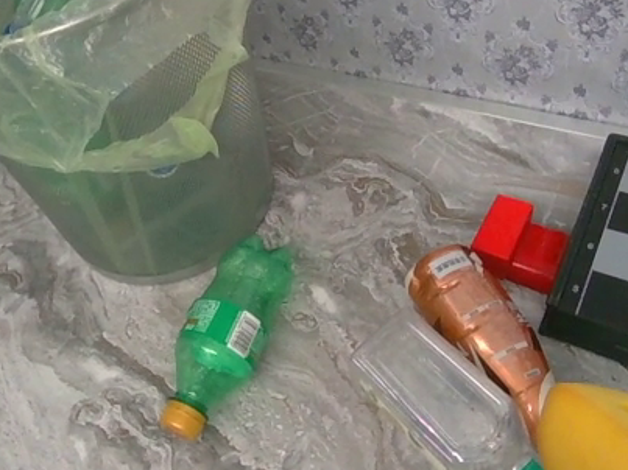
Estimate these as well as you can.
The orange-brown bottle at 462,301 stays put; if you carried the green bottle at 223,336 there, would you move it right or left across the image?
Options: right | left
right
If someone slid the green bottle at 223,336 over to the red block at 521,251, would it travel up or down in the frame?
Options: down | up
up
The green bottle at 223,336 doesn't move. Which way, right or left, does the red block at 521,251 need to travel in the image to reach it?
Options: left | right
left
